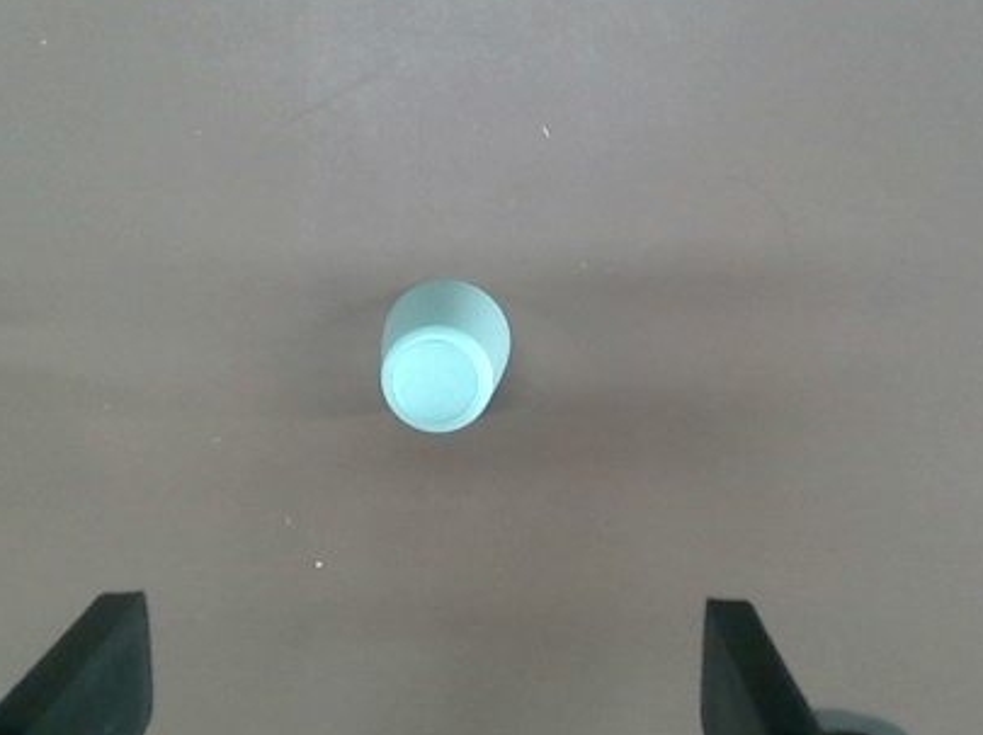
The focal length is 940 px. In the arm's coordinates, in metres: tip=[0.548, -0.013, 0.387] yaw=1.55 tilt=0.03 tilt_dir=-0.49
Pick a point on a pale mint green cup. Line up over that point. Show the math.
Pale mint green cup: pixel (442, 357)
Going straight down, the gripper lands at: (483, 285)
Gap right in the image: about -0.019 m
Gap up in the image: about -0.022 m
Image right, in the arm's axes = (cos(yaw), sin(yaw)) = (cos(1.55), sin(1.55)) = (0.021, 1.000)
Image up, in the arm's axes = (-sin(yaw), cos(yaw)) = (-1.000, 0.021)
Move = gap right * image right + gap up * image up = -0.019 * (0.021, 1.000) + (-0.022) * (-1.000, 0.021) = (0.022, -0.019) m
New position = tip + move = (0.548, -0.013) + (0.022, -0.019) = (0.570, -0.032) m
Length of the move = sqrt(0.022^2 + (-0.019)^2) = 0.029 m
Lined up already (within 0.02 m)? 0.029 >= 0.02, so no
